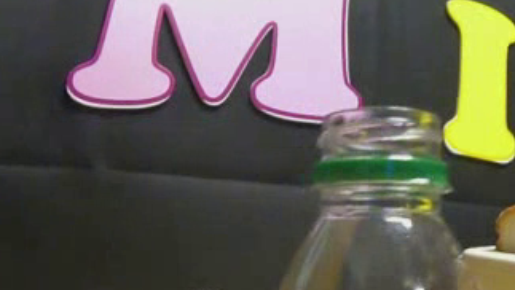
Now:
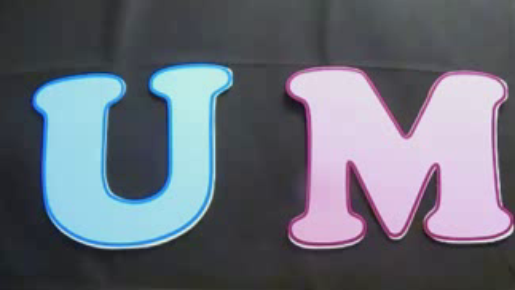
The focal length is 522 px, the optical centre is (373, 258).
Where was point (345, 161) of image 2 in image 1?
[158, 4]
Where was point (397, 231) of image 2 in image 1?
[215, 95]
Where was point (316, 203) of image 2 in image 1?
[111, 49]
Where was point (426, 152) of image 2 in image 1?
[262, 8]
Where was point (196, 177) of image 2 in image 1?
out of view
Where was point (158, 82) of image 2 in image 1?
out of view
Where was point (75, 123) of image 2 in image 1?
out of view
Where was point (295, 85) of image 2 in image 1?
out of view
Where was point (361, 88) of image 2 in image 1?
out of view
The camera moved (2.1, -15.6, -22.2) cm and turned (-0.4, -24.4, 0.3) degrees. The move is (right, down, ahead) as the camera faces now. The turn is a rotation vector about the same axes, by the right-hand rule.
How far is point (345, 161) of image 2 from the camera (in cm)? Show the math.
In image 1: (158, 4)
Lens distortion: too large to triangulate
Depth by eye ≈ 74.7 cm
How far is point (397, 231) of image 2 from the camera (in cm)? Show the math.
In image 1: (215, 95)
Lens distortion: too large to triangulate
Depth by eye ≈ 76.5 cm
